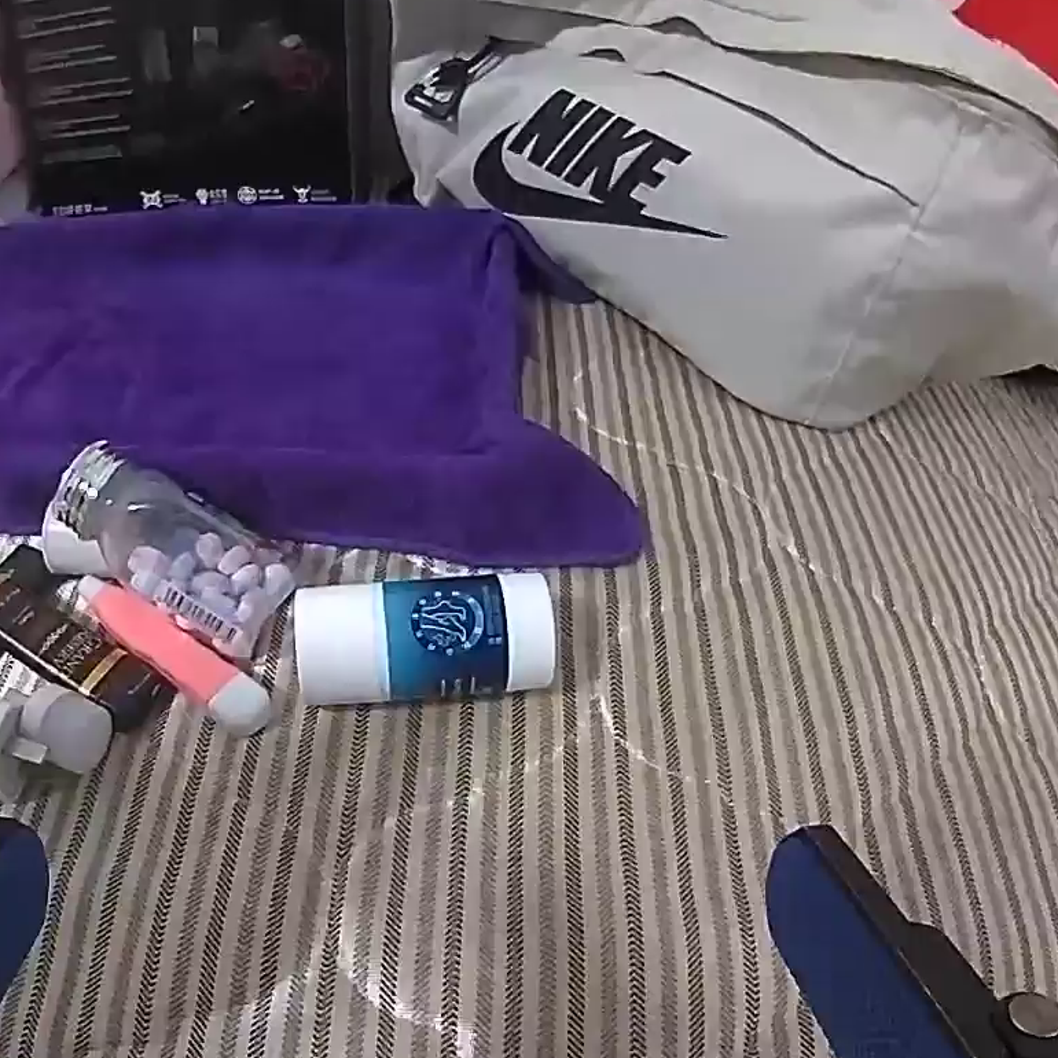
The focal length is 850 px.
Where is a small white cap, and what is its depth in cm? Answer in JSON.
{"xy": [334, 620], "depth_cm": 24.1}
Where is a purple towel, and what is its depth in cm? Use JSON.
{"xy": [319, 366], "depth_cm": 37.2}
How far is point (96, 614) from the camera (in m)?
0.276
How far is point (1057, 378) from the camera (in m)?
0.381
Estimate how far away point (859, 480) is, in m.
0.327
